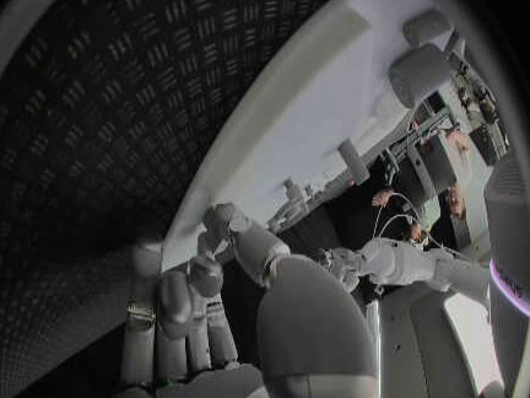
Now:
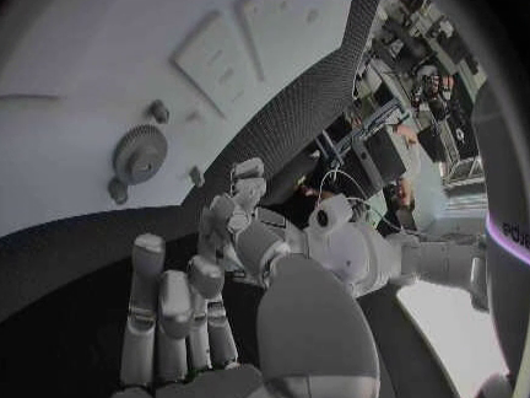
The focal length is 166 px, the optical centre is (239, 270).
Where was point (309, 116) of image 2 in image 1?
[373, 152]
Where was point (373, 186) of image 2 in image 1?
[426, 192]
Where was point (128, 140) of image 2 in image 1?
[291, 203]
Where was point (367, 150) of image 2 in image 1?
[421, 157]
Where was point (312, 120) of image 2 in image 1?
[374, 152]
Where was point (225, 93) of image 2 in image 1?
[335, 173]
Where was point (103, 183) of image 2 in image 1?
[267, 219]
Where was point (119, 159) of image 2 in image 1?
[285, 212]
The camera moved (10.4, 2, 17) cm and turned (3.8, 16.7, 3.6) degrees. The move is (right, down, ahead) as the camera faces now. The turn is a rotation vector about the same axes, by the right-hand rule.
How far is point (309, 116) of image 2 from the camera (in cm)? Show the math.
In image 1: (373, 152)
Lens distortion: too large to triangulate
Estimated depth ≈ 33.7 cm
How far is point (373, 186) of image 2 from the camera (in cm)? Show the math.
In image 1: (426, 192)
Lens distortion: too large to triangulate
Estimated depth ≈ 90.7 cm
